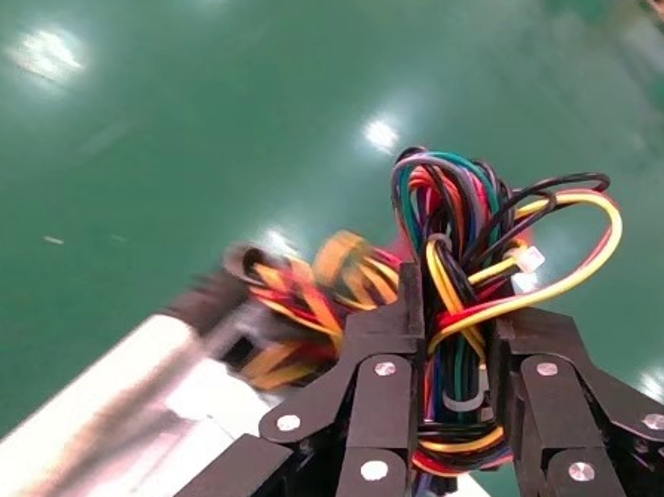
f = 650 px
Query: The spot at pixel x=575, y=137 — depth (m)?
Result: The distance between the lens and the spot at pixel x=575, y=137 is 2.20 m.
Query: Can you tell how far the spot at pixel x=149, y=215 is from the camera (m)?
Result: The spot at pixel x=149, y=215 sits 1.28 m from the camera.
Query: Estimate how far from the lens the spot at pixel x=14, y=138 is. Measure in m.
Result: The spot at pixel x=14, y=138 appears at a camera distance of 1.22 m.
Query: i need the depth for the spot at pixel x=379, y=88
Measure in m.
Result: Measured from the camera, the spot at pixel x=379, y=88 is 1.81 m away.
Query: For this image, determine the depth of the spot at pixel x=11, y=475. Measure in m.
Result: Seen from the camera, the spot at pixel x=11, y=475 lies at a depth of 0.25 m.
Query: Which sits in front relative to the camera, the spot at pixel x=643, y=466 or the spot at pixel x=147, y=48?
Result: In the comparison between the spot at pixel x=643, y=466 and the spot at pixel x=147, y=48, the closer to the camera is the spot at pixel x=643, y=466.
Query: The spot at pixel x=149, y=215 from the spot at pixel x=379, y=88, distance (m)?
Result: The spot at pixel x=149, y=215 and the spot at pixel x=379, y=88 are 0.81 m apart.
